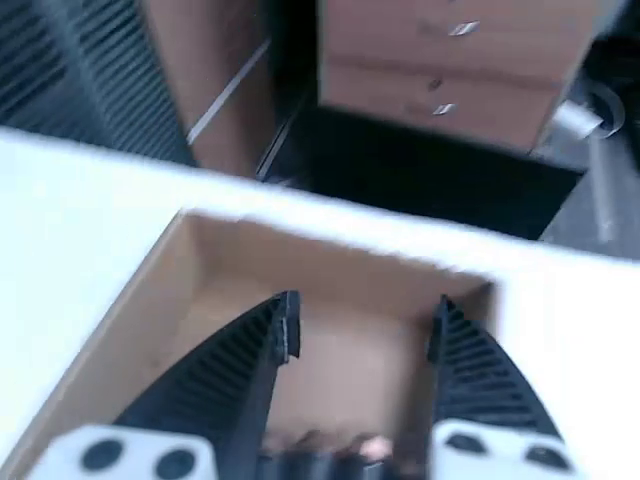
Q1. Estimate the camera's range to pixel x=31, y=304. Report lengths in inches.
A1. 10 inches

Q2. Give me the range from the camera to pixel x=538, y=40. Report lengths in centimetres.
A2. 87 centimetres

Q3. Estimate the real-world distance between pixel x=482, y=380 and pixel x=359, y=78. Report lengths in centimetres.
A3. 104 centimetres

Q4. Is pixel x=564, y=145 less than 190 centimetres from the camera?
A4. Yes

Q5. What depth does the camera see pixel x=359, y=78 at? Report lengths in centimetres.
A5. 105 centimetres

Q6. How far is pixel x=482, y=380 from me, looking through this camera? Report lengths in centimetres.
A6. 9 centimetres

